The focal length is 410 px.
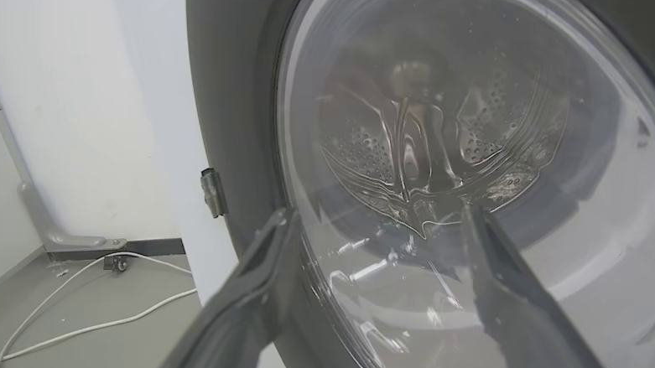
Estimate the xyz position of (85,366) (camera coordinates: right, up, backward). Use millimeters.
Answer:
(-483, -369, -880)

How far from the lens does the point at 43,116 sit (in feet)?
3.565

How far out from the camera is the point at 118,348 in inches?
36.15

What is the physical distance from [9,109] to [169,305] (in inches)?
24.24

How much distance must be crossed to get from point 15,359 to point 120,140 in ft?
1.726

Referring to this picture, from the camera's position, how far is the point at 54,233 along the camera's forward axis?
122.3cm

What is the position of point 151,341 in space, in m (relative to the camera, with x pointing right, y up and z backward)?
(-0.371, -0.336, -0.920)

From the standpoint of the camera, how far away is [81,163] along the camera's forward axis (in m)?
1.135

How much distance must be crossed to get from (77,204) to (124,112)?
32.0 cm

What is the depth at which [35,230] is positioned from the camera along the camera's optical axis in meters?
1.205

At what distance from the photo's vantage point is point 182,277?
1.121m

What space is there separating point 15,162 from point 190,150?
0.968m

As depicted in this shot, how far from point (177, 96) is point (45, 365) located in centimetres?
80.3

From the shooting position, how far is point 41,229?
1.210 m

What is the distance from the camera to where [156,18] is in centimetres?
38.5

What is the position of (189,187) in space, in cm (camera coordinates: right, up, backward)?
(-13.9, -0.4, -44.4)

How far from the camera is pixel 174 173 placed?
1.449 ft

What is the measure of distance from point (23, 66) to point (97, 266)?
21.35 inches
